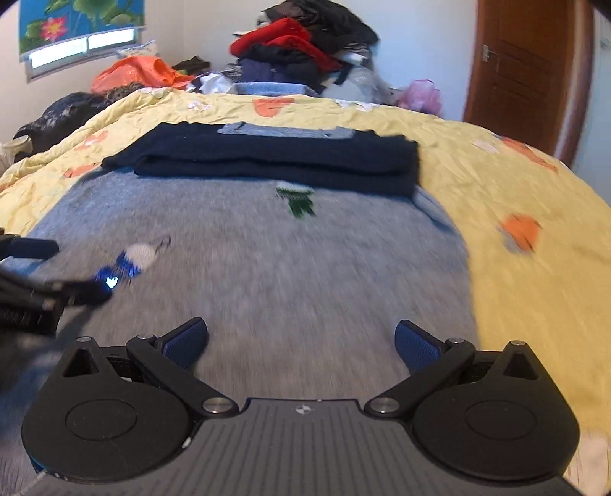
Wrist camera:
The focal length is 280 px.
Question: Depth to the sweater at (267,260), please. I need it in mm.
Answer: Around 187 mm

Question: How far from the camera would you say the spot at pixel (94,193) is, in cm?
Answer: Around 26.7 cm

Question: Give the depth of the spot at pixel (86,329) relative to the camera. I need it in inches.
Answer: Around 5.3 in

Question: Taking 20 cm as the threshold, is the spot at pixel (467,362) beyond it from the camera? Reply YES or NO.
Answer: NO

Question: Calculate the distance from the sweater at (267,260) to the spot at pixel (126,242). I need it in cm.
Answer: Around 12.1 cm

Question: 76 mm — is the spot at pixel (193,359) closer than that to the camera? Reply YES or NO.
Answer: NO

